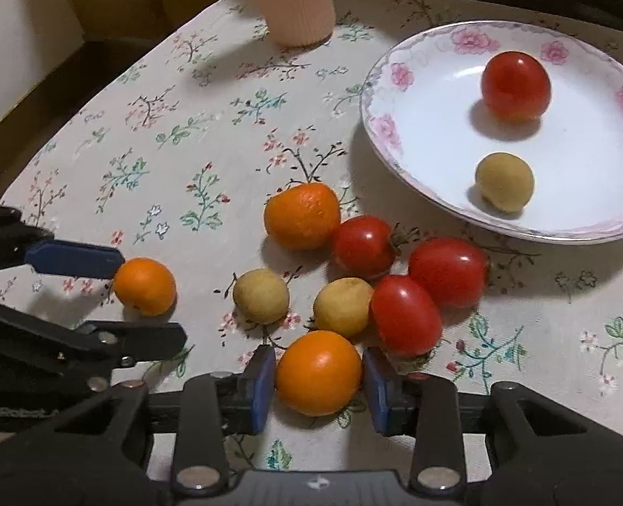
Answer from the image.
Seen from the camera, the plate near (x=516, y=86) lies at a depth of 189 millimetres.
When the spot at (x=168, y=204) and the spot at (x=335, y=280) are compared by distance to the camera, the closer is the spot at (x=335, y=280).
In camera coordinates, the spot at (x=186, y=129) has a depth of 282 millimetres.
Of the spot at (x=355, y=260) and the spot at (x=345, y=387), the one sitting further away is the spot at (x=355, y=260).
The segment joining the plate near (x=516, y=86) and the spot at (x=284, y=59) has a length of 190 millimetres.
The depth offset of the spot at (x=284, y=59) relative to the spot at (x=442, y=163) is 100 millimetres.
